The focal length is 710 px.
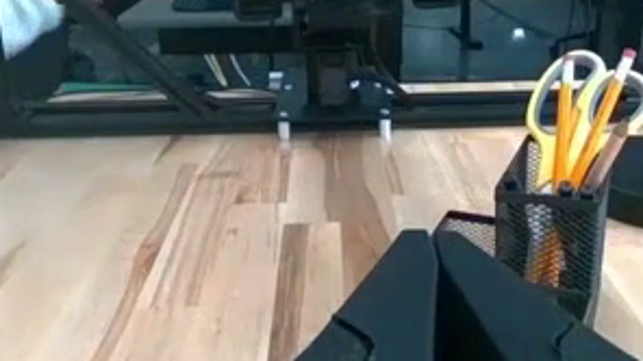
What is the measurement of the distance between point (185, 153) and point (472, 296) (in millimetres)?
634

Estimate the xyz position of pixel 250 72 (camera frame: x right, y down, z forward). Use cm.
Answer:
(-8.3, -12.9, 84.9)

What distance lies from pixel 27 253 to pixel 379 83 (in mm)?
403

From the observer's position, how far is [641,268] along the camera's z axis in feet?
1.53

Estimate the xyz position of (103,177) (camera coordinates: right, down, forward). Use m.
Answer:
(-0.194, -0.004, 0.650)

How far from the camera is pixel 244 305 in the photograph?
450mm

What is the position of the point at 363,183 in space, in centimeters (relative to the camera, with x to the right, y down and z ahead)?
(3.8, 0.2, 61.7)

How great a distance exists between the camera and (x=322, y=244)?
0.52 meters

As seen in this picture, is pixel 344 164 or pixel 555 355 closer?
pixel 555 355

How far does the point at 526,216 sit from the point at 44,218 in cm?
38.9

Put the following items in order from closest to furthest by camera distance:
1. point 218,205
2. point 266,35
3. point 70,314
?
1. point 70,314
2. point 218,205
3. point 266,35

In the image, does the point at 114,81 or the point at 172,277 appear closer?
the point at 172,277

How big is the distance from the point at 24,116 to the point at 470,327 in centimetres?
73.6

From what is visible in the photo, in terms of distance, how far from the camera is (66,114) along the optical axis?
2.463ft

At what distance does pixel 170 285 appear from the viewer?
473 millimetres

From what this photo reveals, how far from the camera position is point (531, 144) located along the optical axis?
416 millimetres

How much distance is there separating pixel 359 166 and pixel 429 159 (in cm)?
6.8

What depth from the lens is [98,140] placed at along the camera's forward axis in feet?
2.41

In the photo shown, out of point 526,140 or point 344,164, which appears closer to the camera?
point 526,140

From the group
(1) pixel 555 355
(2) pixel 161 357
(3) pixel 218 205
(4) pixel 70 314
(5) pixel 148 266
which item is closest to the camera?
(1) pixel 555 355

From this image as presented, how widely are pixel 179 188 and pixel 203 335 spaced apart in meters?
0.22

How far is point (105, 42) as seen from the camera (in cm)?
71.4

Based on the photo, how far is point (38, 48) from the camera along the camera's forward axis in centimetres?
75.3
